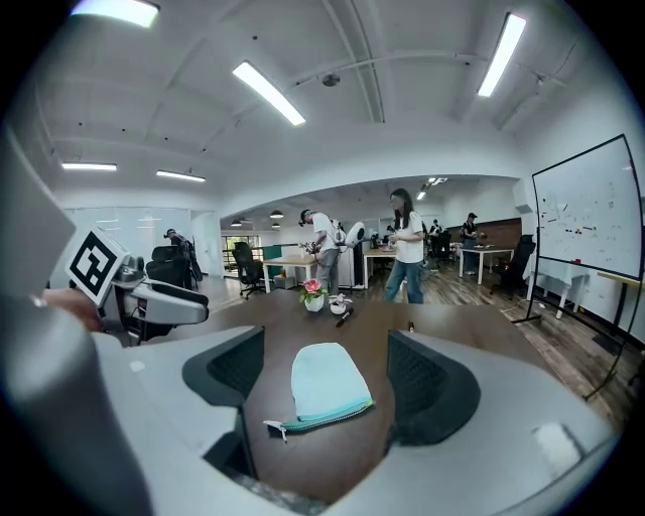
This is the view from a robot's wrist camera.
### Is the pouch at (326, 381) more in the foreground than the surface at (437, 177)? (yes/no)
Yes

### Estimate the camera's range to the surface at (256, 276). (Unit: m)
2.76

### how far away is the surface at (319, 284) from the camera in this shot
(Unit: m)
0.62

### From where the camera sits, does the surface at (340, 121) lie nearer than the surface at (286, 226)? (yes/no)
Yes

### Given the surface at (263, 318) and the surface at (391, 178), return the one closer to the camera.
surface at (263, 318)

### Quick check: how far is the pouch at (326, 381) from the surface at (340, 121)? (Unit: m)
3.81

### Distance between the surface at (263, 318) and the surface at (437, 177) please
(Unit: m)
3.23

